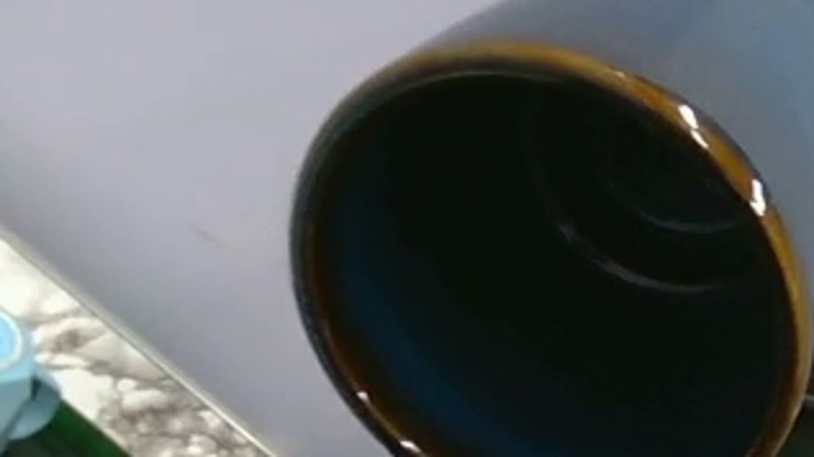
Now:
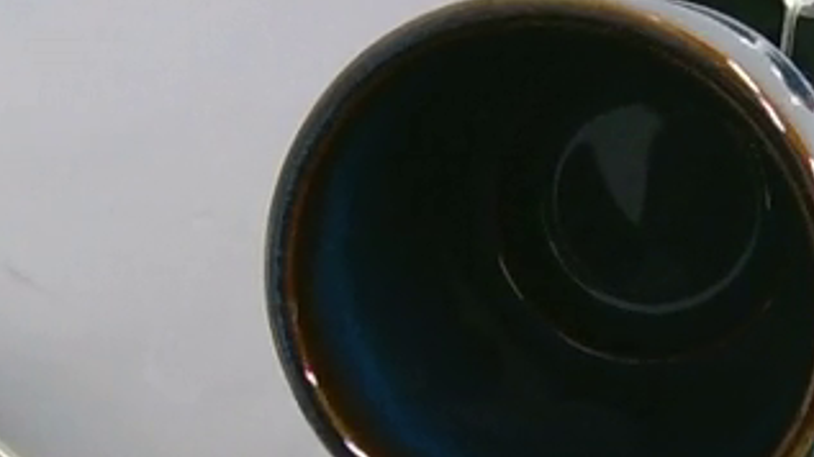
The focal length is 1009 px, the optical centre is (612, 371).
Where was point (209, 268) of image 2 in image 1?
hidden
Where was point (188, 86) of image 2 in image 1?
[342, 45]
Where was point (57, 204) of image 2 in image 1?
[235, 167]
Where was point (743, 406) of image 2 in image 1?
moved
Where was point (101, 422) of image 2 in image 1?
[286, 368]
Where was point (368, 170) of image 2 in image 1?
moved
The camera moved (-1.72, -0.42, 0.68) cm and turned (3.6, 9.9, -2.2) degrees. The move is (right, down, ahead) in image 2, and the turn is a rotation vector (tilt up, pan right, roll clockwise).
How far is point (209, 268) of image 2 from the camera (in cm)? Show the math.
Match in image 1: hidden, so can't triangulate
Depth ≈ 66.1 cm
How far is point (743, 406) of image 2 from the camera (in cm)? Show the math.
Match in image 1: it moved, so can't triangulate
Depth ≈ 12.8 cm
